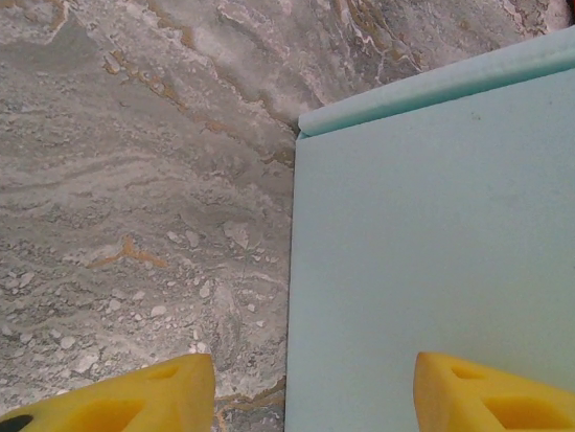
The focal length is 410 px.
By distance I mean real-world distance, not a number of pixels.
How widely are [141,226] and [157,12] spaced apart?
0.214 ft

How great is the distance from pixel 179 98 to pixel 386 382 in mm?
105

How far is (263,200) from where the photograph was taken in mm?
146

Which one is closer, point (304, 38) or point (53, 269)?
point (53, 269)

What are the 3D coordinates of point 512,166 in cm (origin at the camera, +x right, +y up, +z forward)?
(5.1, 1.1, 9.1)

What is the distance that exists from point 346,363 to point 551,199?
0.07m

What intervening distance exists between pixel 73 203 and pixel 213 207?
40 millimetres

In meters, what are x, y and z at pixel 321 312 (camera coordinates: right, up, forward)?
(0.011, -0.032, 0.137)

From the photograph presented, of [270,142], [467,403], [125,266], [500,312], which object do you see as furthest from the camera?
[270,142]

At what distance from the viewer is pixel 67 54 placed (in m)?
0.11

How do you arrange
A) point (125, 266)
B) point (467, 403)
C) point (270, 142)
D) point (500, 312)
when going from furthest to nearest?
point (270, 142) > point (125, 266) > point (500, 312) > point (467, 403)

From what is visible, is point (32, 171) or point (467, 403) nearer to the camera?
point (467, 403)

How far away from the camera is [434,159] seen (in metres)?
0.11

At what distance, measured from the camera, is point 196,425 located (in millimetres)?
81

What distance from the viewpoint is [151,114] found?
4.92 inches

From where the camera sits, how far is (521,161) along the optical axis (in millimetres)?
89

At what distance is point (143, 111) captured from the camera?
0.12 metres

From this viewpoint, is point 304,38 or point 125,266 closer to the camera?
point 125,266

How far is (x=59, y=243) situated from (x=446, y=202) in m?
0.10

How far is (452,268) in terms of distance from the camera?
4.03 inches

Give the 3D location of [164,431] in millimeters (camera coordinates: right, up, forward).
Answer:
(-20, -35, 66)

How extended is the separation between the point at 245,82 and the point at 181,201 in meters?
0.05

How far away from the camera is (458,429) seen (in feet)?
0.21
